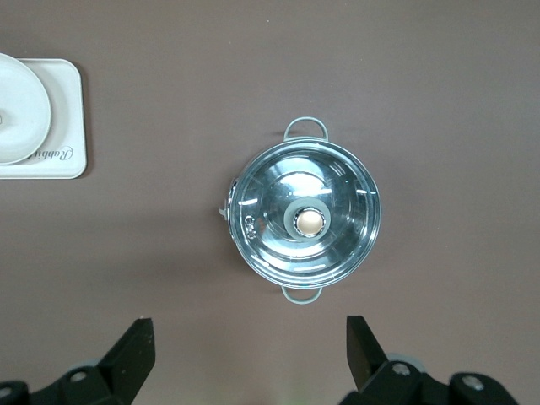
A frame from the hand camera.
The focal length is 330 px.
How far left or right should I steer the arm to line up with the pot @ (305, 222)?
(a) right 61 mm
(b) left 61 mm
(a)
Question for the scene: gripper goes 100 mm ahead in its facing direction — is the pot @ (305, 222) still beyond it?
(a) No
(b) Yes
(b)
